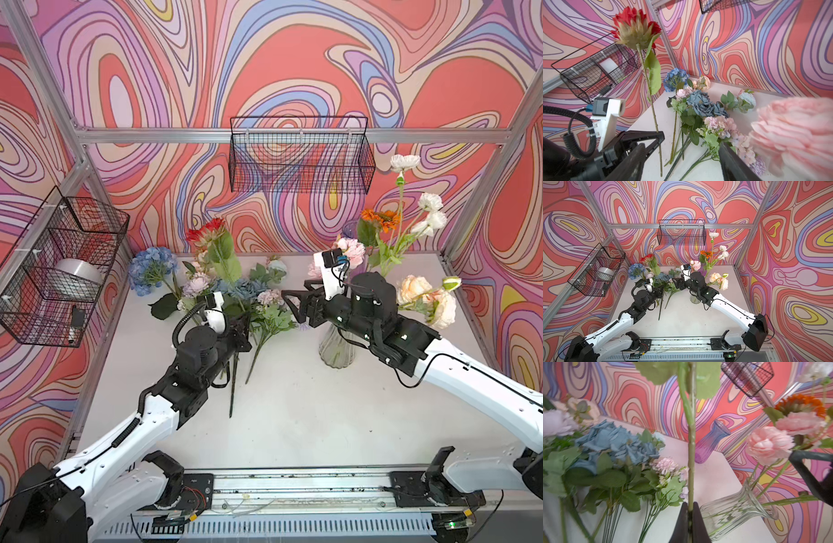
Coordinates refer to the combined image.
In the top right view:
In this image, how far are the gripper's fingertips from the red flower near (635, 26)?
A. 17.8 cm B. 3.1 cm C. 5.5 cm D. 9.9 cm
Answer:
A
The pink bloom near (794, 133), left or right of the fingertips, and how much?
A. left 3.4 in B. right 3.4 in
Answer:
B
